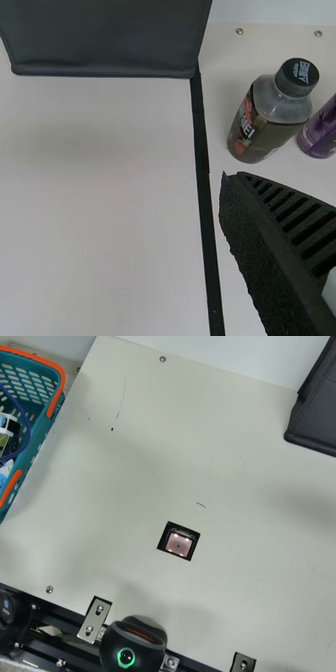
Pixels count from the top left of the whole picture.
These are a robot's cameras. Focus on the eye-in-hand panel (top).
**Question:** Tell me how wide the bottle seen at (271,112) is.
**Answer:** 0.07 m

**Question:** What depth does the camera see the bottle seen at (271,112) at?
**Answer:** 0.37 m

